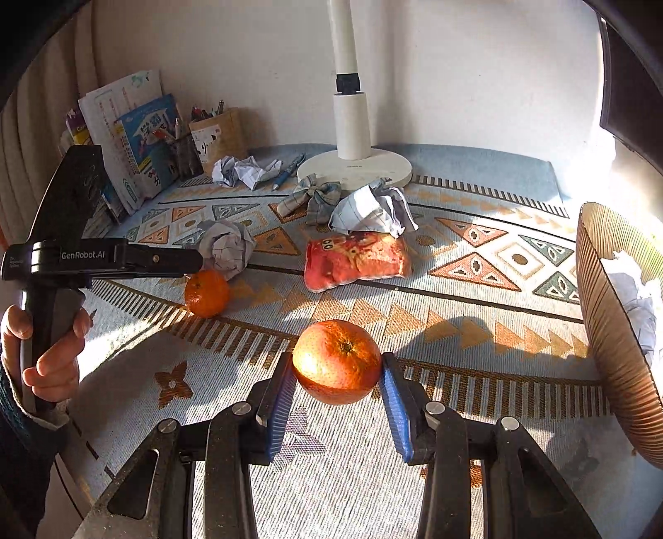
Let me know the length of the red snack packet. 8.0 centimeters
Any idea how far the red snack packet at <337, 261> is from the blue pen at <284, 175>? 22.2 centimeters
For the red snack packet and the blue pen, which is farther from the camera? The blue pen
